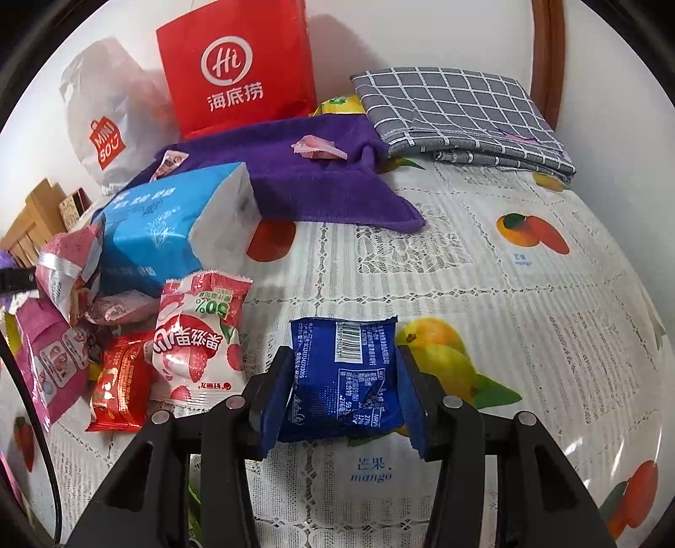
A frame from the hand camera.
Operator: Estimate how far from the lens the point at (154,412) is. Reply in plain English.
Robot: The point at (154,412) has a depth from the camera of 0.103 metres.
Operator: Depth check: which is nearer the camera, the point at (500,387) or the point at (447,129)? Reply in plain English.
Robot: Comparing the point at (500,387) and the point at (447,129), the smaller distance from the camera belongs to the point at (500,387).
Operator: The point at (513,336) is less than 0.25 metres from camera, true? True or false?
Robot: True
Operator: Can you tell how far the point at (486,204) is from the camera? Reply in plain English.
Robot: Judging by eye, the point at (486,204) is 0.210 metres from the camera.
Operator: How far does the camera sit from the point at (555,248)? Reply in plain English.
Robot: The distance between the lens and the point at (555,248) is 0.168 metres.
